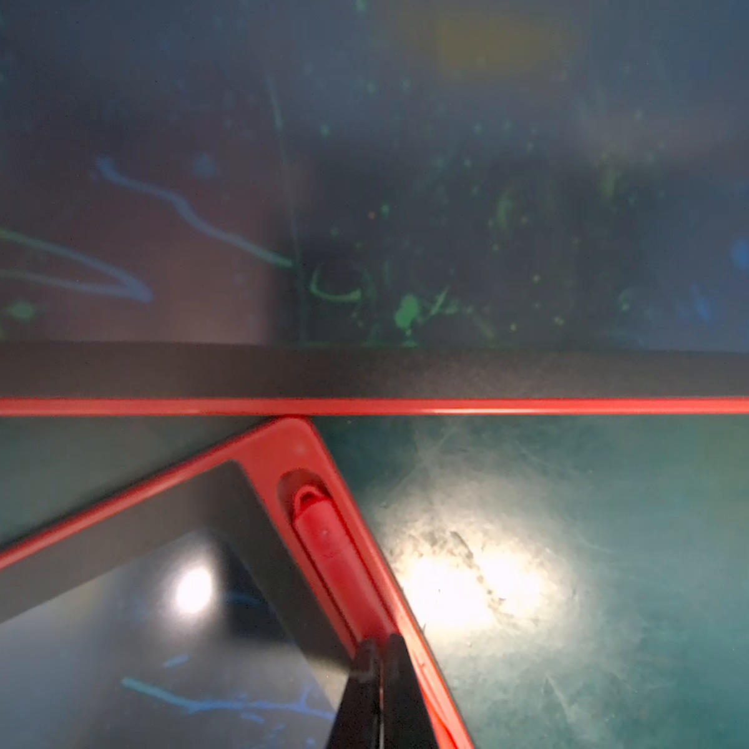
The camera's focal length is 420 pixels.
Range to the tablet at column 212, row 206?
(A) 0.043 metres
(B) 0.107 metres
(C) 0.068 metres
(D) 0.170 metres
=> C
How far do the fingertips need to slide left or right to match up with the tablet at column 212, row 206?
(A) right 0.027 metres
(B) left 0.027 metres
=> B
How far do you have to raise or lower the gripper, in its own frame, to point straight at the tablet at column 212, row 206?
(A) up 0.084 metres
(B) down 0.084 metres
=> A
